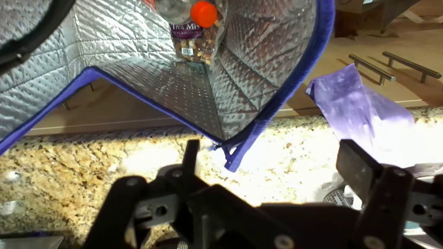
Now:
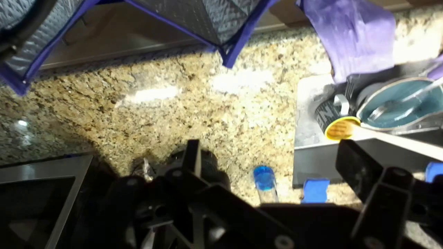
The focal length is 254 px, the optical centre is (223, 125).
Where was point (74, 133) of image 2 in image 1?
[49, 208]
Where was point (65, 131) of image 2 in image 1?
[39, 205]
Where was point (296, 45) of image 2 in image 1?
[307, 135]
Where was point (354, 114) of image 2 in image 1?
hidden
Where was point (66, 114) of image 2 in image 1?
[44, 186]
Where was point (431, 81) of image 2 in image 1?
out of view
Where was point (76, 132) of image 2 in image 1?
[51, 207]
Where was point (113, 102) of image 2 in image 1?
[99, 178]
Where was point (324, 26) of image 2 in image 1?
[337, 118]
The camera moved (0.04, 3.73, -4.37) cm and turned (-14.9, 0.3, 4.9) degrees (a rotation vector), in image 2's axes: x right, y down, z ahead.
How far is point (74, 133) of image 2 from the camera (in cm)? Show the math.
Same point in image 1: (49, 208)
Lens distortion: small
Without the rotation = (49, 208) rotated by (14.9, -0.3, -4.9) degrees = (61, 153)
Disparity in y = 153 - 133 = 20 px
Pixels from centre = 153 - 125 = 28 px
Depth = (focal length * move down - pixels from centre * move ahead) / disparity = (254 * 3.73 - 28 * (-4.37)) / 20 = (947.42 - (-122.36)) / 20 = 1069.78 / 20 = 53.5 cm
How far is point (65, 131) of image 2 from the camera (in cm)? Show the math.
Same point in image 1: (39, 205)
Lens distortion: small
Without the rotation = (39, 205) rotated by (14.9, -0.3, -4.9) degrees = (51, 151)
Disparity in y = 151 - 131 = 20 px
Pixels from centre = 151 - 125 = 26 px
Depth = (focal length * move down - pixels from centre * move ahead) / disparity = (254 * 3.73 - 26 * (-4.37)) / 20 = (947.42 - (-113.62)) / 20 = 1061.04 / 20 = 53.1 cm
